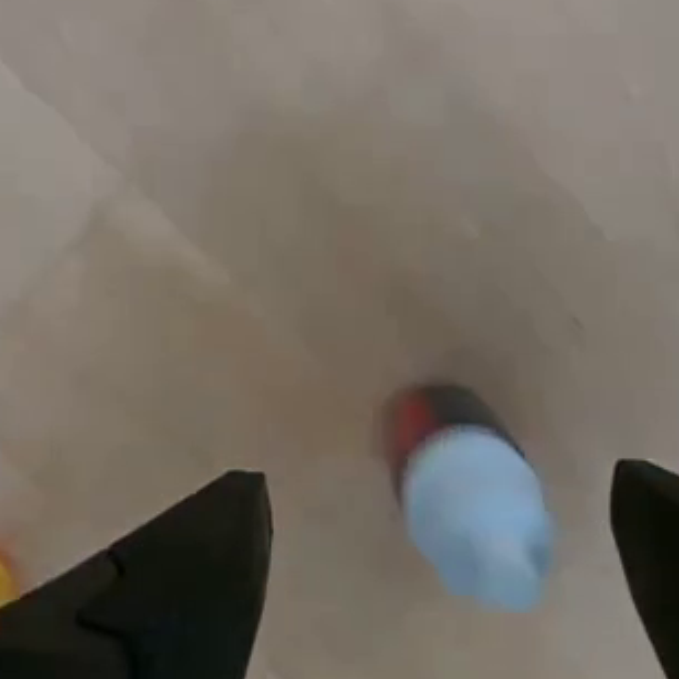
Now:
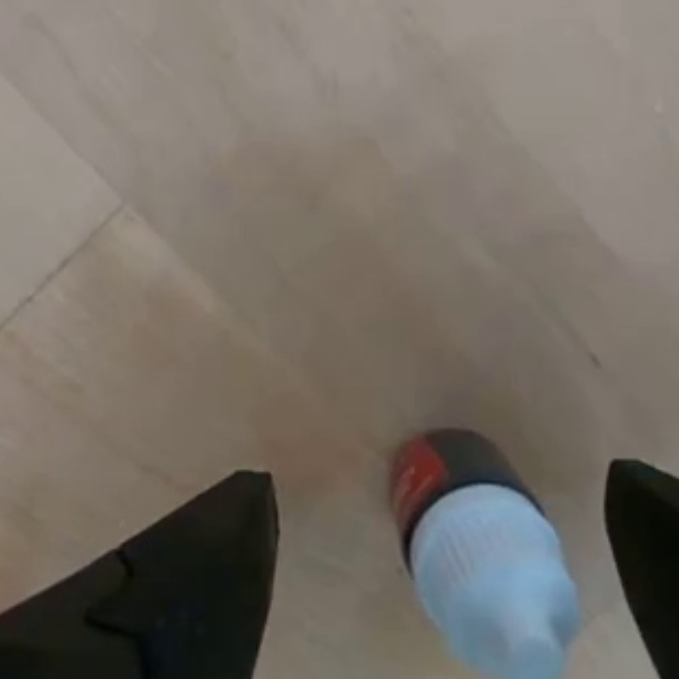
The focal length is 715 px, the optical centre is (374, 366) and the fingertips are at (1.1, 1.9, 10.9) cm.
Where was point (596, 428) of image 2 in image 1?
[577, 382]
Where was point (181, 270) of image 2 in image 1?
[180, 242]
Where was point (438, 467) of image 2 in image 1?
[428, 420]
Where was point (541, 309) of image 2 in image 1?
[522, 272]
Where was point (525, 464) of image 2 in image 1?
[509, 412]
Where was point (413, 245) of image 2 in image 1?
[399, 216]
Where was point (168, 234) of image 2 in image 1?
[168, 210]
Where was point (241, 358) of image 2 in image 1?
[239, 323]
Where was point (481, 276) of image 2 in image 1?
[467, 245]
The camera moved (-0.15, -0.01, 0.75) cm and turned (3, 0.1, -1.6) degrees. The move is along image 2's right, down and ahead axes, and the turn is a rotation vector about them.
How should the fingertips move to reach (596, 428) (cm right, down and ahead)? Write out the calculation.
In image 1: (577, 382)
Lens distortion: small
Corrected for the turn = (577, 382) rotated by (-3, -0.1, 1.6) degrees = (575, 425)
Parallax in x = 575 - 596 = -21 px
Pixels from centre = 575 - 374 = 201 px
Depth = (focal length * move right - pixels from centre * move ahead) / parallax = (715 * (-0.15) - 201 * 0.75) / (-21) = (-107.25 - 150.75) / (-21) = -258 / (-21) = 12.3 cm
Right of the camera = (x - centre x) * depth / focal length = (596 - 374) * 12.3 / 715 = 3.8 cm
Down from the camera = (y - centre y) * depth / focal length = (428 - 366) * 12.3 / 715 = 1.1 cm
Offset = (right, down, depth) - fingertips = (3.8, 1.1, 12.3) - (1.1, 1.9, 10.9) = (2.7, -0.8, 1.4) cm
Between the fingers? no
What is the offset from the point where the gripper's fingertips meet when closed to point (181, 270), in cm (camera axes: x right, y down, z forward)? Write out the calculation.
In image 1: (180, 242)
Lens distortion: small
Corrected for the turn = (180, 242) rotated by (-3, -0.1, 1.6) degrees = (183, 275)
Parallax in y = 275 - 270 = 5 px, too small to triangulate
Estimated depth ~ 10.4 cm
Right of the camera = (x - centre x) * depth / focal length = (181 - 374) * 10.4 / 715 = -2.8 cm
Down from the camera = (y - centre y) * depth / focal length = (270 - 366) * 10.4 / 715 = -1.4 cm
Offset = (right, down, depth) - fingertips = (-2.8, -1.4, 10.4) - (1.1, 1.9, 10.9) = (-3.9, -3.3, -0.5) cm
Between the fingers? no
